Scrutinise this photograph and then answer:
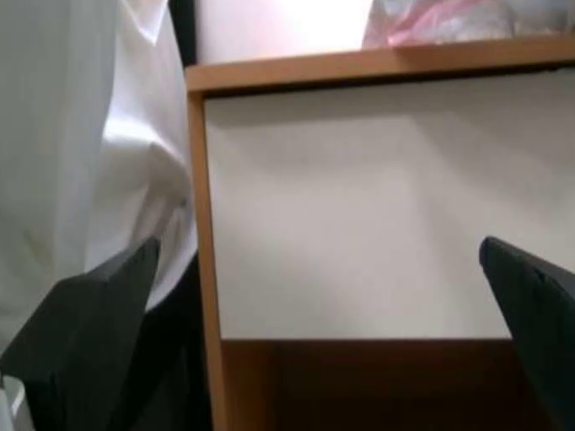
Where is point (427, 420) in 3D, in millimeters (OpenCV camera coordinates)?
(197, 217, 573)

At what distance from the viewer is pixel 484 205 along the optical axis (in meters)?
0.283

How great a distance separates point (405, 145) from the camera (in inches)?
11.19

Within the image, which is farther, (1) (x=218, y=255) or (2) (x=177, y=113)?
(2) (x=177, y=113)

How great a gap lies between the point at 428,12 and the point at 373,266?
130 mm

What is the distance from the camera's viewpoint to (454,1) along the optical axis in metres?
0.251

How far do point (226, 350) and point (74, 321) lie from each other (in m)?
0.270

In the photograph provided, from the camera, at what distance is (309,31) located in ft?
1.924

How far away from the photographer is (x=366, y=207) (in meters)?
0.294

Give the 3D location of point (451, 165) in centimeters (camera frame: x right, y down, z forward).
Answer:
(11.1, -2.5, 28.2)

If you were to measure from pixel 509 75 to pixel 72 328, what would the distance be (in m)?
0.280

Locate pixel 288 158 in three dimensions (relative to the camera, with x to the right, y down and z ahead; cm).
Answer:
(0.1, -3.0, 29.6)

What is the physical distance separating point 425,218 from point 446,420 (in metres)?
0.374

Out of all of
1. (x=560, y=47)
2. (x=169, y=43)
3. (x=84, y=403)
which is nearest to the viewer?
(x=84, y=403)

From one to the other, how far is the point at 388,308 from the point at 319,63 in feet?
0.461

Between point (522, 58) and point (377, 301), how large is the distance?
15.0 centimetres

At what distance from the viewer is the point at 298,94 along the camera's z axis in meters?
0.289

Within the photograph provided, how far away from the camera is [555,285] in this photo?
0.096 meters

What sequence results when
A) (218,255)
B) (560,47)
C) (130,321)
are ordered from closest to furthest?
(130,321)
(560,47)
(218,255)

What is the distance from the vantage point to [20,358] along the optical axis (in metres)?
0.076

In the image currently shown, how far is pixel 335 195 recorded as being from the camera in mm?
296

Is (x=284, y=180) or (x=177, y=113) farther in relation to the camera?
(x=177, y=113)

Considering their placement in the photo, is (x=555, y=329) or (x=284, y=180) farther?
(x=284, y=180)
